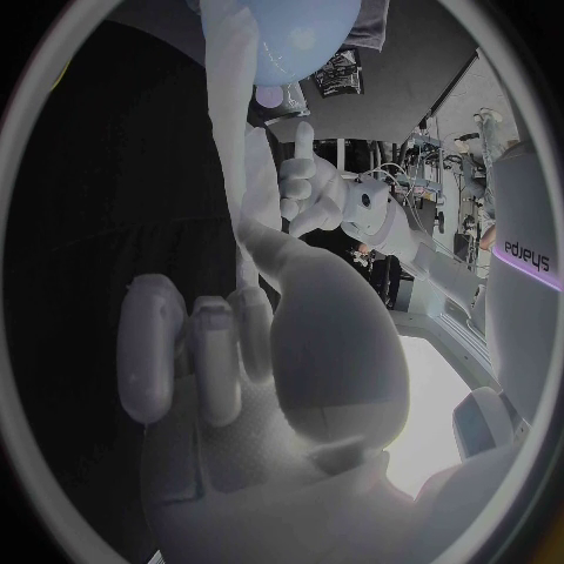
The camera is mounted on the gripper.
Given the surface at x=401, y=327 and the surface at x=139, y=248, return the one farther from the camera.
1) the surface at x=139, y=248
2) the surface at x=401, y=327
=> 2
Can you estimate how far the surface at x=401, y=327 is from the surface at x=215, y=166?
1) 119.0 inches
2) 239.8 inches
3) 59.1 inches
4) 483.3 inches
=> 1
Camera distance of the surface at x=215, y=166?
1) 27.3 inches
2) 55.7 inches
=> 1
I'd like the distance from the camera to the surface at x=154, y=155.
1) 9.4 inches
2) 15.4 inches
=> 2
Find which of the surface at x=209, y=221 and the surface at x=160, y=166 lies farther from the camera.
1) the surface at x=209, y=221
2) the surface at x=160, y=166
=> 1
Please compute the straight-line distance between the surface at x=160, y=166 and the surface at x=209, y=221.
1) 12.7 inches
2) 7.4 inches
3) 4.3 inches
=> 1
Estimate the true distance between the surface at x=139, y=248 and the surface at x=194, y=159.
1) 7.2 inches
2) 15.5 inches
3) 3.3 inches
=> 2
